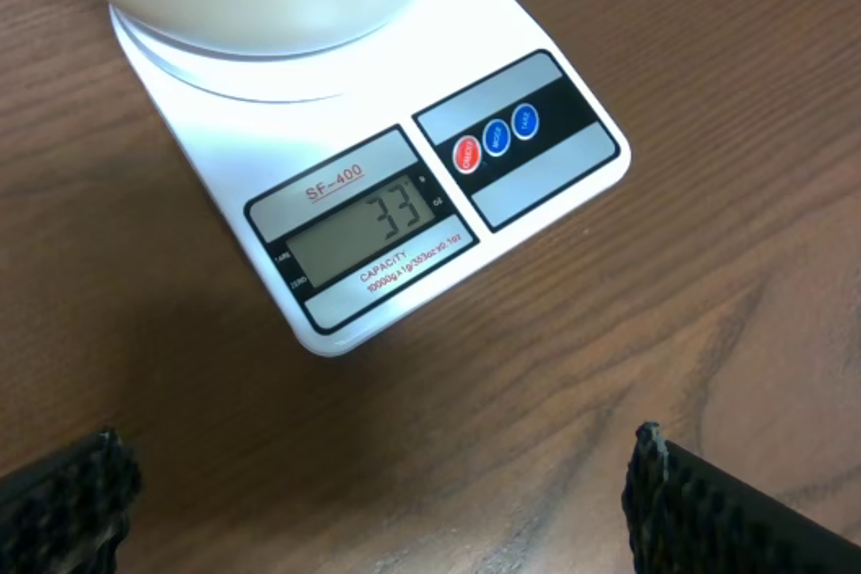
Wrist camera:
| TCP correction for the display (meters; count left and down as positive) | (-0.002, -0.010) |
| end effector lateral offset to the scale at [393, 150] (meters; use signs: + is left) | -0.004 |
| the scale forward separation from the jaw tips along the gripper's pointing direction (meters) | 0.128 |
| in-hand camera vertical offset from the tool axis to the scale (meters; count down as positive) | -0.029 |
